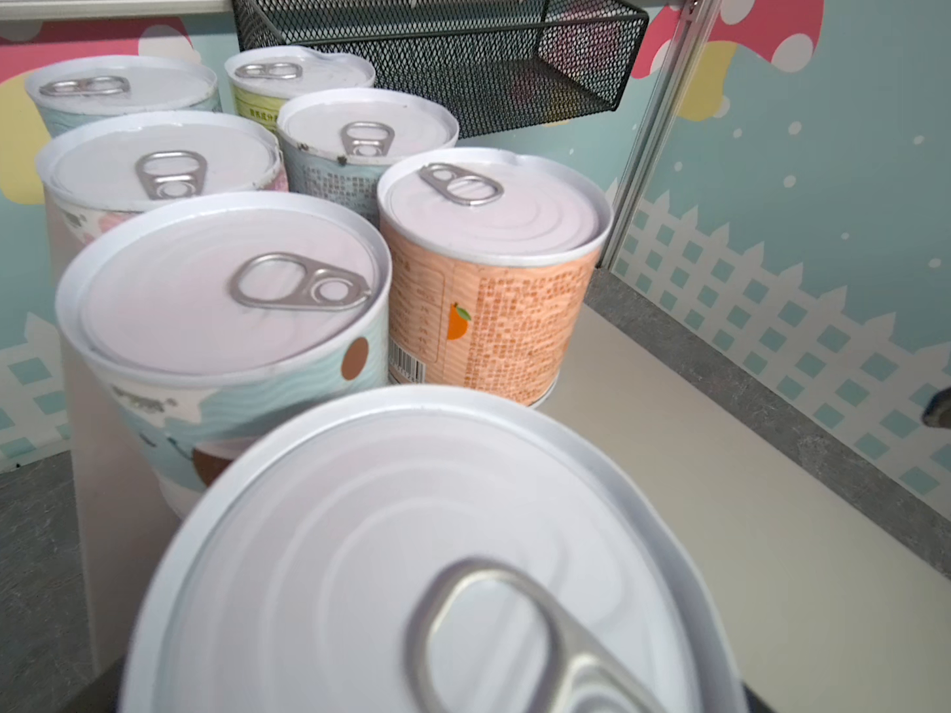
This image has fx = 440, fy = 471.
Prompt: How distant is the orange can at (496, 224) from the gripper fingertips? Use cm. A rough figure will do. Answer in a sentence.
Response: The orange can at (496, 224) is located 10 cm from the end effector's fingertips.

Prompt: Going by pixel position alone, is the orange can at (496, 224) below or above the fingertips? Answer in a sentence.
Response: The orange can at (496, 224) appears above the fingertips in the shot.

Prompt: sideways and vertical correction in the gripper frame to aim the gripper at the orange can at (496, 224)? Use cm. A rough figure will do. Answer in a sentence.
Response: To line the gripper up with the orange can at (496, 224) in its own frame, it should move 3 cm to the right and 7 cm up.

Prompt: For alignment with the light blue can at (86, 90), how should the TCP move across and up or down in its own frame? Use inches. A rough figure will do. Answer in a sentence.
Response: Aligning the claw with the light blue can at (86, 90) in the tool frame takes 6 in to the left and 4 in up.

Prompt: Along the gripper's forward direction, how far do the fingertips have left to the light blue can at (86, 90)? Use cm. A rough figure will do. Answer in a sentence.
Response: Along the tool axis, the light blue can at (86, 90) sits beyond the tool tip by 16 cm.

